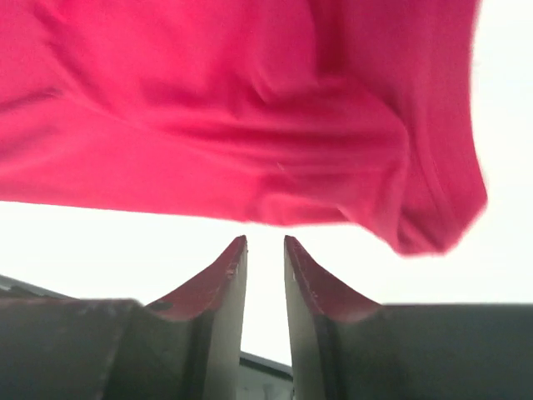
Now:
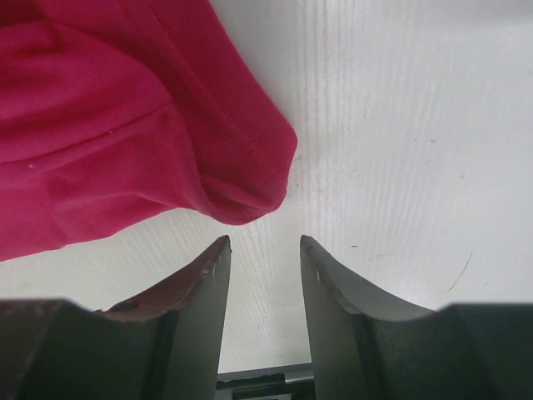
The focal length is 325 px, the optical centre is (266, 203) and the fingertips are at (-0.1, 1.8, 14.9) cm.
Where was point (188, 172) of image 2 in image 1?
[390, 208]
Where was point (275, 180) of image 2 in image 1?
[454, 233]
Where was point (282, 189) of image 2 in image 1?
[457, 242]
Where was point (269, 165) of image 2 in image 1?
[455, 221]
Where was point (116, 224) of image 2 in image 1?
[299, 221]
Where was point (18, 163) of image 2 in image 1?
[267, 159]
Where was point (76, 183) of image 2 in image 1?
[297, 185]
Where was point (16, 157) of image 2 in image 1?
[269, 155]
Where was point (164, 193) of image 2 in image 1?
[356, 214]
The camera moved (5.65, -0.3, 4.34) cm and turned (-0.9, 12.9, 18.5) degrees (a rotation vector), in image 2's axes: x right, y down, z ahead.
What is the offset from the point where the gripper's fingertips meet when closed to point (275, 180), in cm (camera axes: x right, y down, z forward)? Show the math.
In image 1: (454, 233)
Lens distortion: small
With the camera's turn undone = (454, 233) rotated by (0.9, -12.9, -18.5) degrees = (366, 181)
Shift in x = 366 - 275 = 91 px
Pixels from centre = 366 - 266 = 100 px
Depth = (focal length * move right - pixels from centre * move ahead) / shift = (325 * 5.65 - 100 * 4.34) / 91 = (1836.25 - 434) / 91 = 1402.25 / 91 = 15.4 cm
Right of the camera = (x - centre x) * depth / focal length = (275 - 266) * 15.4 / 325 = 0.4 cm
Down from the camera = (y - centre y) * depth / focal length = (180 - 203) * 15.4 / 325 = -1.1 cm
Offset = (right, down, depth) - fingertips = (0.4, -1.1, 15.4) - (-0.1, 1.8, 14.9) = (0.5, -2.9, 0.5) cm
Between the fingers? no
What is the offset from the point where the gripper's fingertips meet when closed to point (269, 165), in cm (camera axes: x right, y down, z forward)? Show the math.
In image 1: (455, 221)
Lens distortion: small
With the camera's turn undone = (455, 221) rotated by (0.9, -12.9, -18.5) degrees = (364, 170)
Shift in x = 364 - 269 = 95 px
Pixels from centre = 364 - 266 = 98 px
Depth = (focal length * move right - pixels from centre * move ahead) / shift = (325 * 5.65 - 98 * 4.34) / 95 = (1836.25 - 425.32) / 95 = 1410.93 / 95 = 14.9 cm
Right of the camera = (x - centre x) * depth / focal length = (269 - 266) * 14.9 / 325 = 0.1 cm
Down from the camera = (y - centre y) * depth / focal length = (165 - 203) * 14.9 / 325 = -1.7 cm
Offset = (right, down, depth) - fingertips = (0.1, -1.7, 14.9) - (-0.1, 1.8, 14.9) = (0.2, -3.5, 0.0) cm
Between the fingers? no
